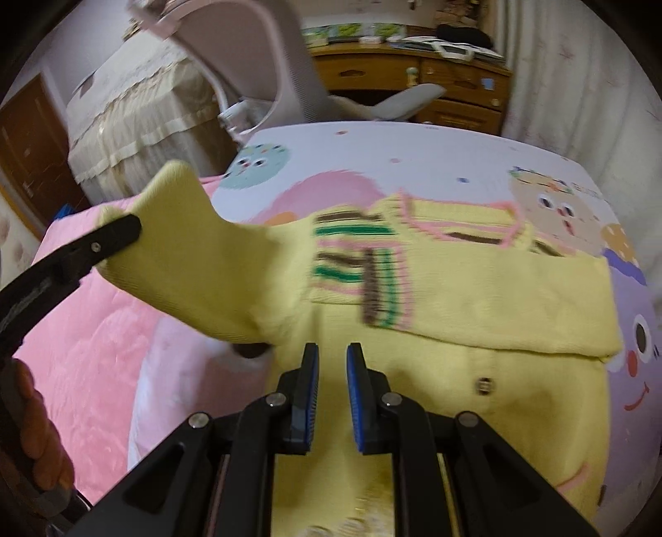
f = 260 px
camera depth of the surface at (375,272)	19.3cm
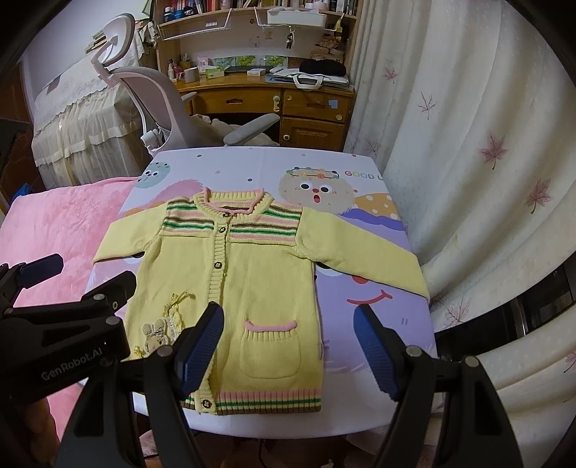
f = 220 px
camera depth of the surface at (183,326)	29.0cm
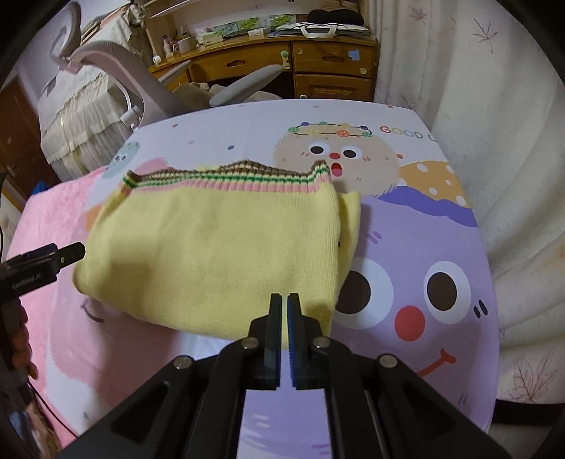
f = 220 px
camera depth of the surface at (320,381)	6.6cm
